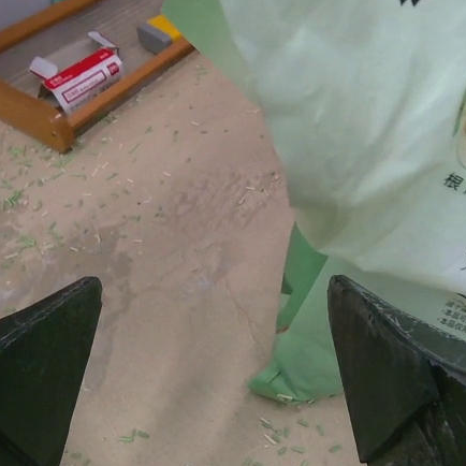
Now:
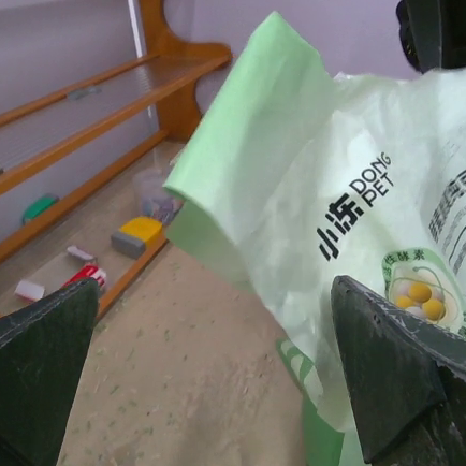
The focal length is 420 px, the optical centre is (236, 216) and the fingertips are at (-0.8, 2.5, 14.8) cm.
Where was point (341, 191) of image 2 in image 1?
out of view
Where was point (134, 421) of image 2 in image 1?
[124, 207]
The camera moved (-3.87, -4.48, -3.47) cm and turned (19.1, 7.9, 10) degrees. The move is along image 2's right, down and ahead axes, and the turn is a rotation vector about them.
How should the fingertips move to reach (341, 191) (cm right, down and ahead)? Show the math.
Match in image 1: out of view, so can't triangulate
Depth ≈ 17.3 cm
Right of the camera = (x - centre x) × depth / focal length = (341 - 236) × 17.3 / 420 = 4.3 cm
Down from the camera = (y - centre y) × depth / focal length = (191 - 216) × 17.3 / 420 = -1.0 cm
From the fingertips = (right, down, depth) - fingertips = (4.3, -1.0, 17.3) - (-0.8, 2.5, 14.8) = (5.1, -3.5, 2.5) cm
Would closing now pinch that exact spot? no
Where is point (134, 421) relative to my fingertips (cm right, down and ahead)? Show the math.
Match in image 1: (124, 207)
Lens distortion: small
With the camera's turn undone = (124, 207) rotated by (-19.1, -7.9, -10) degrees = (63, 382)
Shift in x = 63 - 134 = -71 px
Pixels from centre = 63 - 236 = -173 px
Depth = (focal length × move right - pixels from centre × move ahead) / shift = (420 × (-3.87) - (-173) × (-3.47)) / (-71) = (-1625.4 - 600.31) / (-71) = -2225.71 / (-71) = 31.3 cm
Right of the camera ≈ -7.7 cm
Down from the camera ≈ 15.5 cm
From the fingertips = (right, down, depth) - fingertips = (-7.7, 15.5, 31.3) - (-0.8, 2.5, 14.8) = (-6.9, 13.0, 16.5) cm
Would closing now pinch that exact spot? no
